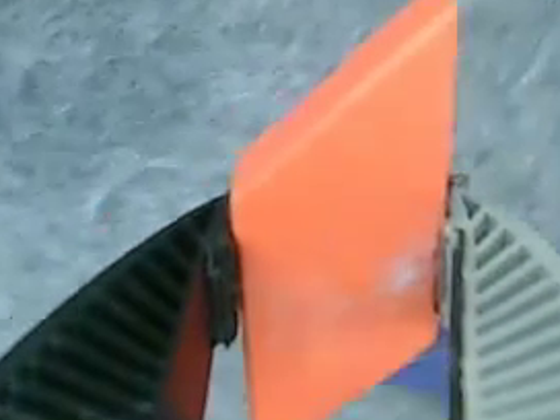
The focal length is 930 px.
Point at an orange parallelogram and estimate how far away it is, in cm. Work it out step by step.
Location: (338, 192)
Edges: (230, 216), (442, 223)
Span in pixels = √((442 − 230)² + (223 − 216)²) = 212 px
Physical span ≈ 2.9 cm
Depth = focal length × physical span / span in pixels = 930 × 2.9 / 212 = 12.7 cm
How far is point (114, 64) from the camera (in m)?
0.175
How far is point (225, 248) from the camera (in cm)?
12.0
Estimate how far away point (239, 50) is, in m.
0.173
